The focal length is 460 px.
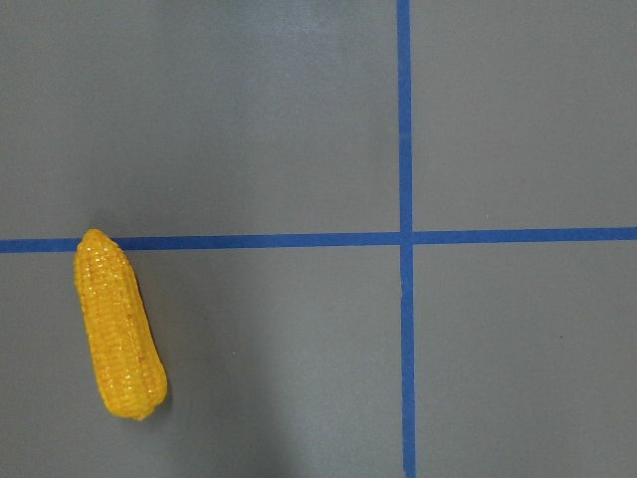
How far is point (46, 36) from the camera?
341 mm

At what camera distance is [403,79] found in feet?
1.142

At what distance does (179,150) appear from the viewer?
0.345 m

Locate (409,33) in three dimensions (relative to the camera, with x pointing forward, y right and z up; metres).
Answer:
(0.348, 0.069, 0.155)

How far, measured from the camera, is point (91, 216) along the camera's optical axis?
0.344 m

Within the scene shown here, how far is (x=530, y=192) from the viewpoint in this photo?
13.86 inches

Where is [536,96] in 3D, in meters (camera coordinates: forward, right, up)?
(0.350, 0.166, 0.108)

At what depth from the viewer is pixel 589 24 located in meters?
0.349

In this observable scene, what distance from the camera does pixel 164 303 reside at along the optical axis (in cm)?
34.7

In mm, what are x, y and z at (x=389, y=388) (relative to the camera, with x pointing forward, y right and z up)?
(355, 55, -117)

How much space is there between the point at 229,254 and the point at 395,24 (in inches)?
8.46

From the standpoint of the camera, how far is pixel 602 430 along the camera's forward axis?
1.182ft

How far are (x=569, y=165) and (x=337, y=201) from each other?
180 millimetres

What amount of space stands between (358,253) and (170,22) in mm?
224

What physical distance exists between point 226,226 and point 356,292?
4.37 inches

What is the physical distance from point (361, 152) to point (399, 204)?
4.9cm

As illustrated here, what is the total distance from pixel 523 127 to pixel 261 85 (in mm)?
202

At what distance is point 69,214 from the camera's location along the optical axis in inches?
13.52
